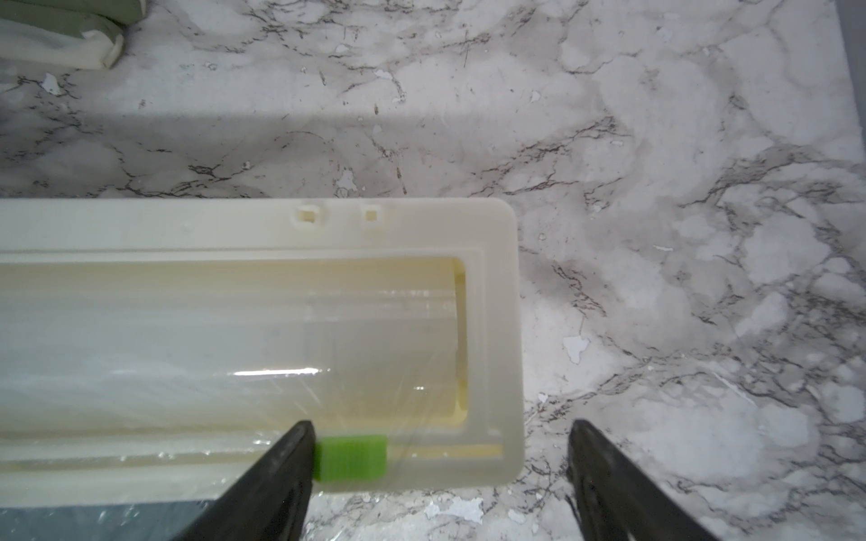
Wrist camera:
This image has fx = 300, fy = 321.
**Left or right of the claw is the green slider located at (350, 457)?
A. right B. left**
B

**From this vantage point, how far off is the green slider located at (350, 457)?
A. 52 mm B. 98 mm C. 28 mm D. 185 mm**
B

